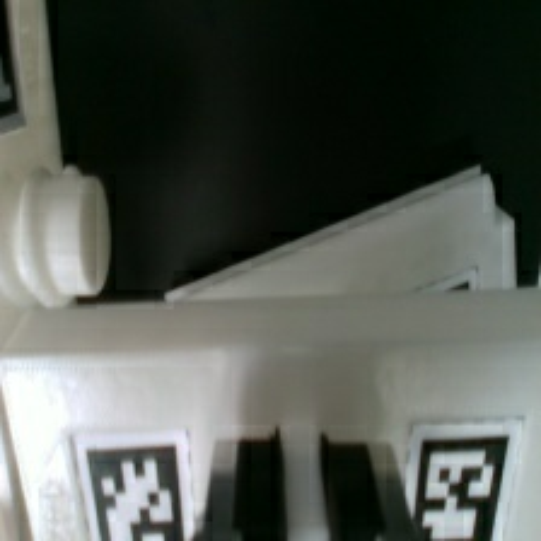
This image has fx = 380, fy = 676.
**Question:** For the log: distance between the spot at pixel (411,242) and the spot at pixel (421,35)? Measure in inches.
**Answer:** Looks like 1.6 inches.

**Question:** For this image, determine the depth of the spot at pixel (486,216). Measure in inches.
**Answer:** The camera is 5.4 inches from the spot at pixel (486,216).

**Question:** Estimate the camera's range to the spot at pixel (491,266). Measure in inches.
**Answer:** About 5.5 inches.

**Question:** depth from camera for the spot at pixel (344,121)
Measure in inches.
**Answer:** I'd say 5.4 inches.

